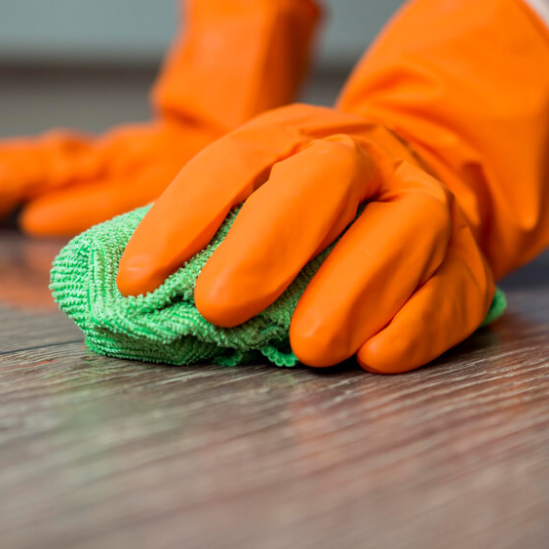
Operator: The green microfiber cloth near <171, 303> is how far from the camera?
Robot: 415 mm.
